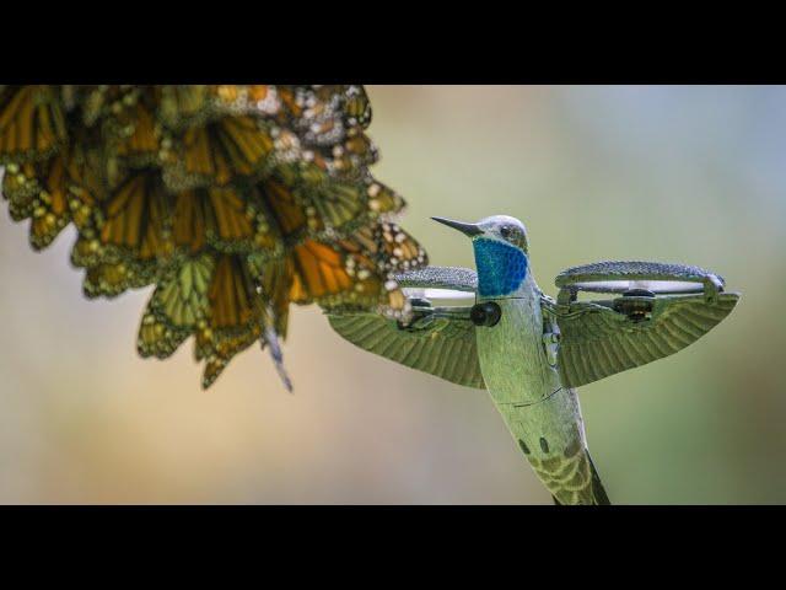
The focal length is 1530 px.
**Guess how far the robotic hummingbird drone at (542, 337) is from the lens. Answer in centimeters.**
Approx. 95.8 cm.

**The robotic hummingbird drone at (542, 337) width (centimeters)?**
Approx. 24.0 cm.

